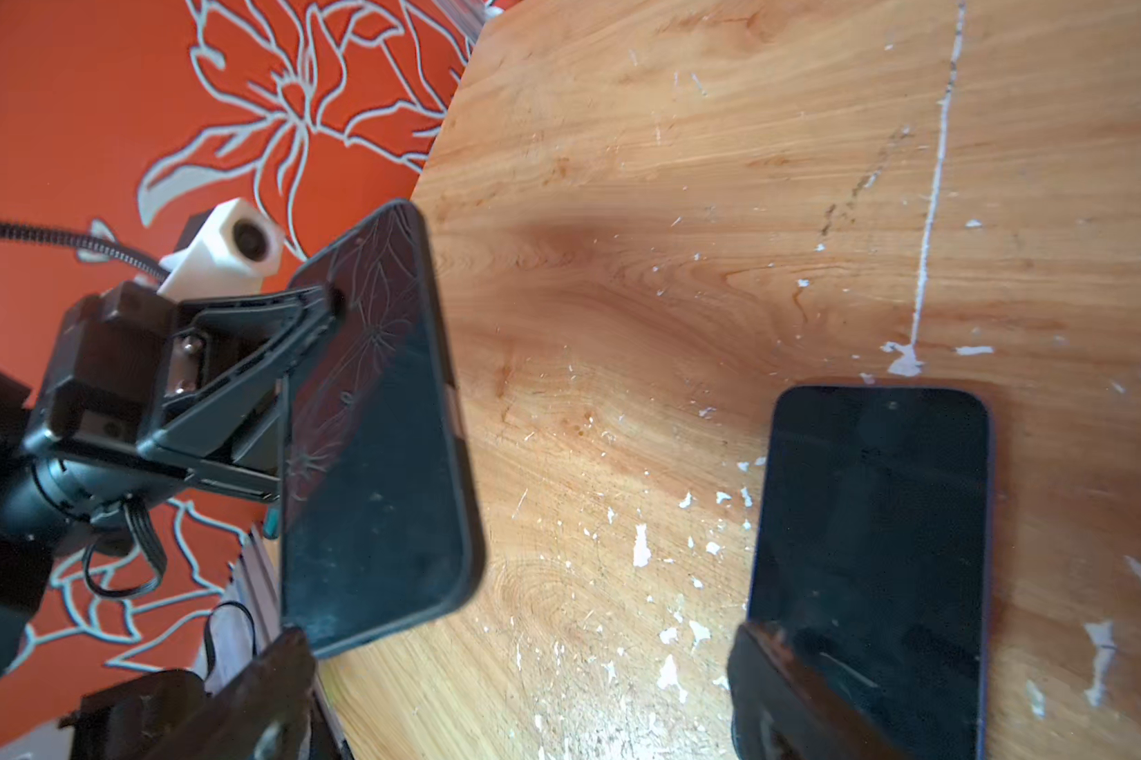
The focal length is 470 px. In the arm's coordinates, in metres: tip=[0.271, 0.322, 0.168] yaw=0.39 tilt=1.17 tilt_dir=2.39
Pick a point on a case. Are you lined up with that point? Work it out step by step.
Case: pixel (370, 448)
Going straight down, the gripper lands at: (776, 655)
Offset right in the image ≈ -0.058 m
Offset up in the image ≈ 0.054 m
Image right, in the arm's axes = (cos(yaw), sin(yaw)) = (cos(0.39), sin(0.39)) = (0.925, 0.380)
Image up, in the arm's axes = (-sin(yaw), cos(yaw)) = (-0.380, 0.925)
Move = offset right × image right + offset up × image up = -0.058 × (0.925, 0.380) + 0.054 × (-0.380, 0.925) = (-0.074, 0.028) m
Goal = tip + move = (0.271, 0.322) + (-0.074, 0.028) = (0.197, 0.350) m
Length of the move = √((-0.074)² + 0.028²) = 0.079 m
Lined up (within 0.02 m)? 0.079 ≥ 0.02, so no
